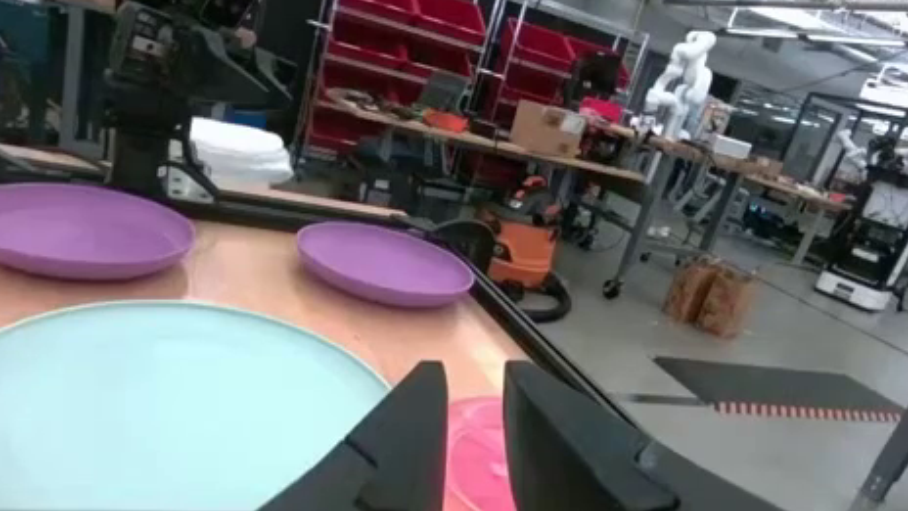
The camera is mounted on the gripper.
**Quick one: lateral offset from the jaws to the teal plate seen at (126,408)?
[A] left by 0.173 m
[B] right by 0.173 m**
A

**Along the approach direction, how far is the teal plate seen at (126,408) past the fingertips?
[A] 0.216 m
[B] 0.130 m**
A

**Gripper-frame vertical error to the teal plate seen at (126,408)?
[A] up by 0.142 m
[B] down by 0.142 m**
B

